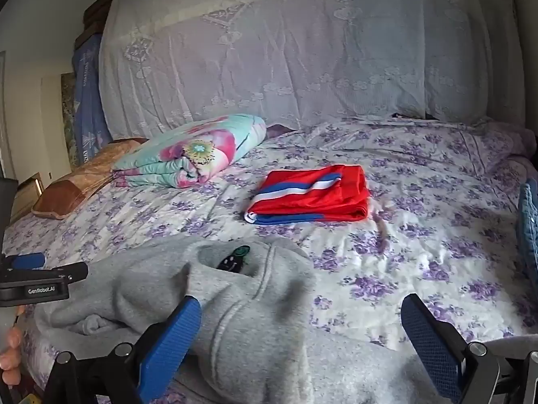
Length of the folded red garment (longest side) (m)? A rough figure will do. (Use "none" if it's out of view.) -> 0.22 m
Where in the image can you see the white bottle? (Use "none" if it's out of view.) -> none
